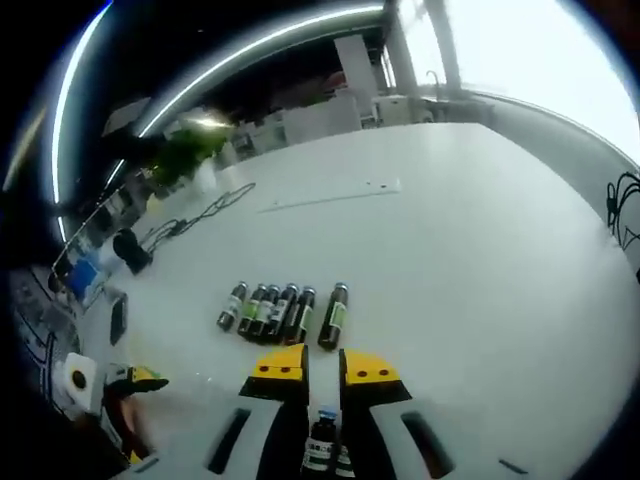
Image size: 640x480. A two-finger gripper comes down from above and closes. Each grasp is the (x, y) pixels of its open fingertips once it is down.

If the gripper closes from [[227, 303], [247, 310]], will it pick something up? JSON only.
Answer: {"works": true}

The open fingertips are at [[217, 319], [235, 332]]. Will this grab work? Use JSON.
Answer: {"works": true}

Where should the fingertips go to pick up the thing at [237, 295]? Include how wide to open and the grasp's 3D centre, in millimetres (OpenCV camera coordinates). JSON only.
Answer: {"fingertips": [[220, 335], [252, 281]], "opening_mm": 87, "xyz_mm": [-120, 76, 239]}

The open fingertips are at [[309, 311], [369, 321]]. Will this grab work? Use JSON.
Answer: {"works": false, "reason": "blocked"}

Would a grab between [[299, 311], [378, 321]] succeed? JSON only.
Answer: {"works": false, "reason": "blocked"}

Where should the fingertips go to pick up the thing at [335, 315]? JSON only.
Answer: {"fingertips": [[319, 314], [356, 317]]}

